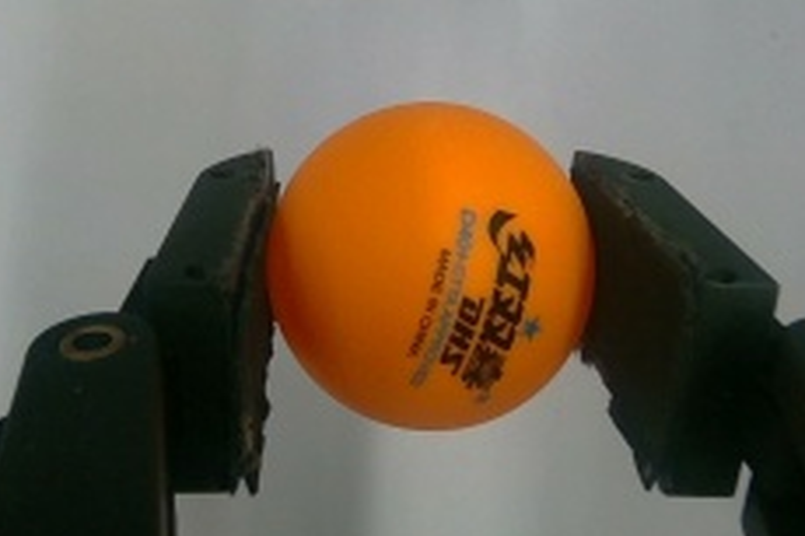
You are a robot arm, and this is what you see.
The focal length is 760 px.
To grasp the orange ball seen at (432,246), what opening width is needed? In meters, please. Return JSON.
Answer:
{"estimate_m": 0.034}
